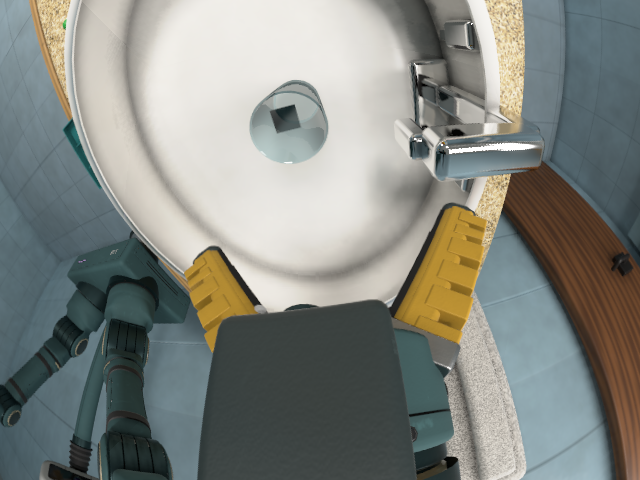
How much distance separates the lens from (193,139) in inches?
12.67

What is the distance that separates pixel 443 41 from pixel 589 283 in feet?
3.34

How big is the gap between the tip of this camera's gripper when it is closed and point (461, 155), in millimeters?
110

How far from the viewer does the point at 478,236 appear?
0.09 m

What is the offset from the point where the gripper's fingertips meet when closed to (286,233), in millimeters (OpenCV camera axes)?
(-67, -15, 328)

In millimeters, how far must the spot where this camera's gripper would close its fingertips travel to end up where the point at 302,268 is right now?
404

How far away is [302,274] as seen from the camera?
542 millimetres

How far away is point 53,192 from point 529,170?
275.8 cm

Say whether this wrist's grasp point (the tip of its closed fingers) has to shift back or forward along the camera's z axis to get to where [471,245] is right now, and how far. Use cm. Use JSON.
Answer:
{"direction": "back", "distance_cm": 4.3}

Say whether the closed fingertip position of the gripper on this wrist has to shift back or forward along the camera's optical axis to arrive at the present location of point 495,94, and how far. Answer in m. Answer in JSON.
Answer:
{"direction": "forward", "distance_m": 0.043}

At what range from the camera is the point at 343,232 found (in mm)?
460

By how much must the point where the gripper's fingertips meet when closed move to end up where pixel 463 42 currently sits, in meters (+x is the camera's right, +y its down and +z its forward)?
(0.139, -0.201, 0.037)

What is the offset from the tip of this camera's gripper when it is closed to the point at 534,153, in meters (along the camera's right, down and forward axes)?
(0.163, -0.071, 0.008)

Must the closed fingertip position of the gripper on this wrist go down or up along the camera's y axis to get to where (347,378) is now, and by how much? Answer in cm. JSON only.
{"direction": "down", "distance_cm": 1.6}

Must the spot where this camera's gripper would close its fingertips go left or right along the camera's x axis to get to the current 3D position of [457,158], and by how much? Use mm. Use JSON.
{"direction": "right", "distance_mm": 88}

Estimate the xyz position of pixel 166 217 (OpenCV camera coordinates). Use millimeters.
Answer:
(-251, -37, 356)

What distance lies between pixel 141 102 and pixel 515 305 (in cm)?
114.8

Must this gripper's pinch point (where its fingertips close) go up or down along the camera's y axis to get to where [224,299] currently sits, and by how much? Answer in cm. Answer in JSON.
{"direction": "down", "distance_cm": 2.2}

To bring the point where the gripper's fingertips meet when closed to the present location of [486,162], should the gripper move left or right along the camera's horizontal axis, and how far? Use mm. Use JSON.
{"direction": "right", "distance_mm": 115}

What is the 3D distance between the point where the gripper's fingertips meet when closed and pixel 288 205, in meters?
0.30
